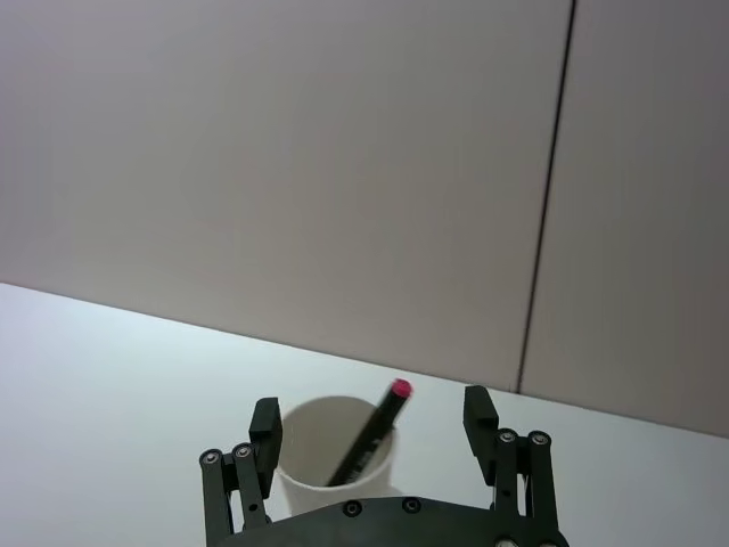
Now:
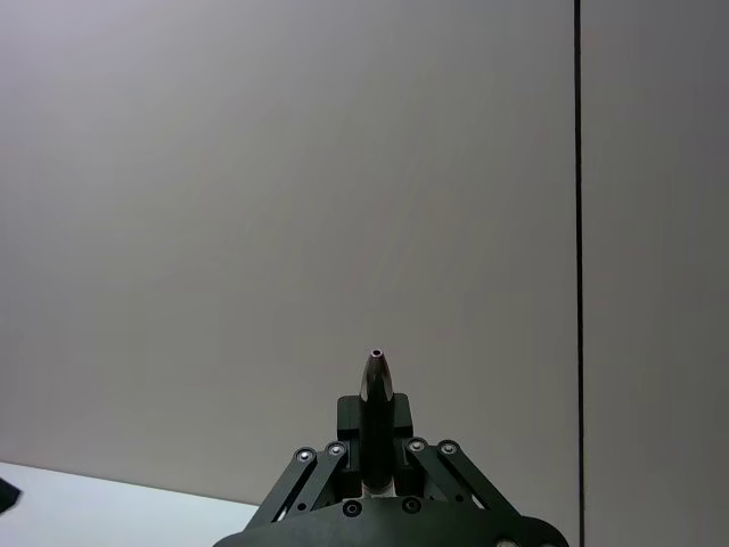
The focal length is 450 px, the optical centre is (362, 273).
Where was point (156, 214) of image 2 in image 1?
out of view
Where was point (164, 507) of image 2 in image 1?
[77, 310]
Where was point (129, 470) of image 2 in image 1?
[41, 275]
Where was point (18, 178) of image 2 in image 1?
out of view
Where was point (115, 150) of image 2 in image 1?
out of view
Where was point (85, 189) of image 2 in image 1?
out of view
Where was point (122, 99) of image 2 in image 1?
out of view
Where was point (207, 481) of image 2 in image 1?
[121, 289]
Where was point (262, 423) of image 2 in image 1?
[174, 232]
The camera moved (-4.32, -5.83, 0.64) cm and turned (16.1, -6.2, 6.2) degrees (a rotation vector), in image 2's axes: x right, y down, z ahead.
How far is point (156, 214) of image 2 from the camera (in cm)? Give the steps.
In image 1: out of view, so can't triangulate
Depth by eye ≈ 54.1 cm
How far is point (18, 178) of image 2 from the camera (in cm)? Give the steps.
In image 1: out of view, so can't triangulate
Depth by eye ≈ 61.3 cm
